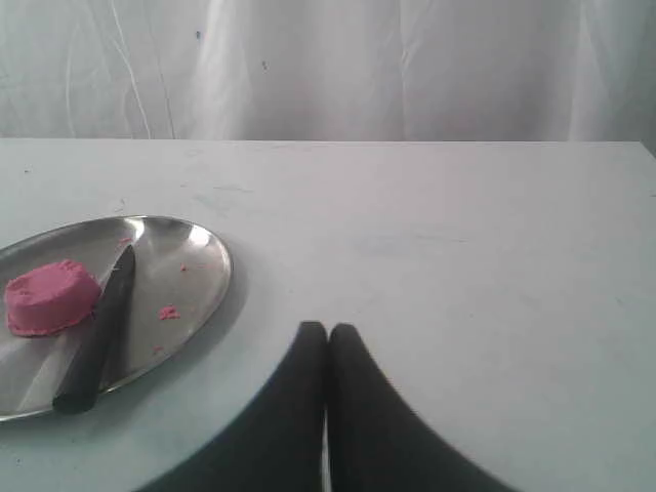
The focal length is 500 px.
Left or right of the claw is the pink dough? Tell me briefly.
Measured against the claw, the pink dough lies left.

How far back from the lens is the pink dough? Tell me briefly.
The depth of the pink dough is 412 mm.

